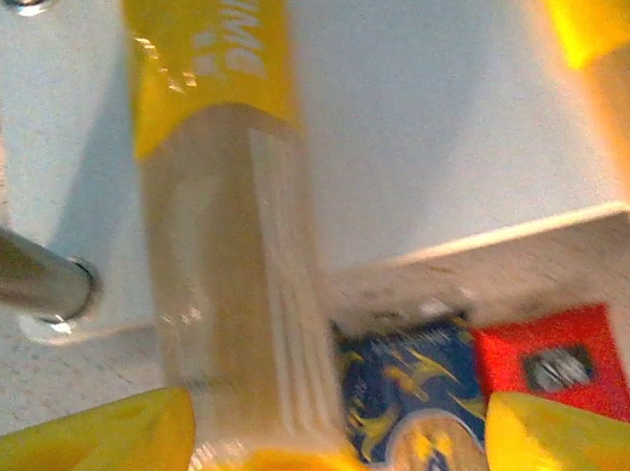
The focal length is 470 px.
Tell me which is closer to the gripper: the blue-and-yellow pack or the red bag near column 558, row 358. Tell me briefly.
The blue-and-yellow pack, it's closer.

